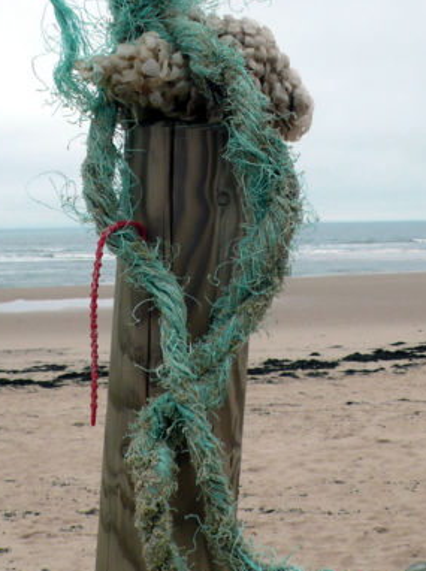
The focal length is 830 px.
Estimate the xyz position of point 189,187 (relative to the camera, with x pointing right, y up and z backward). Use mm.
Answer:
(-58, 239, -2033)

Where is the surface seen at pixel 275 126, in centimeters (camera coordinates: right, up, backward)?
(16, 41, -211)

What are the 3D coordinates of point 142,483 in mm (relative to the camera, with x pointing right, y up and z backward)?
(-158, -446, -1884)

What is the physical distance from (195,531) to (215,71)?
43.8 inches

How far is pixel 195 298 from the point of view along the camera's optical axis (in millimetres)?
2045

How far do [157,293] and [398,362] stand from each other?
9.61 metres

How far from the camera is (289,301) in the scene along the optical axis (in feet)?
66.9

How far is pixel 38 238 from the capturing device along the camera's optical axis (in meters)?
76.2

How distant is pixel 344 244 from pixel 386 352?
40.9 m

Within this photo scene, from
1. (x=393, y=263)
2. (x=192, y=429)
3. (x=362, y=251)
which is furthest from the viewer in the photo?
(x=362, y=251)

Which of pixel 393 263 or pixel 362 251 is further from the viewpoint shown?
pixel 362 251

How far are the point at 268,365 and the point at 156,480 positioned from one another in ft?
30.6

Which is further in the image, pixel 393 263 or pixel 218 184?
pixel 393 263

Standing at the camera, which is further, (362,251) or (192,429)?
(362,251)

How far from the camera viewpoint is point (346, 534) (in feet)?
16.8

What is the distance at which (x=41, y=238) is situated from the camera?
7534 cm

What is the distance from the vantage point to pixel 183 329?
1952 millimetres

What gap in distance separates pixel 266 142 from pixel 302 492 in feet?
14.6

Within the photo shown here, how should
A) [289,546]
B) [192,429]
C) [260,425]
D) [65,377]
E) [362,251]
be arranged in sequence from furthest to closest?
1. [362,251]
2. [65,377]
3. [260,425]
4. [289,546]
5. [192,429]

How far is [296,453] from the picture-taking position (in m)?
6.94

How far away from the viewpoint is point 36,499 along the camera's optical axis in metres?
5.99

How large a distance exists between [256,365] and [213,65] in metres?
9.36

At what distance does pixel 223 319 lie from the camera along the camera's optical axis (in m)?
2.00
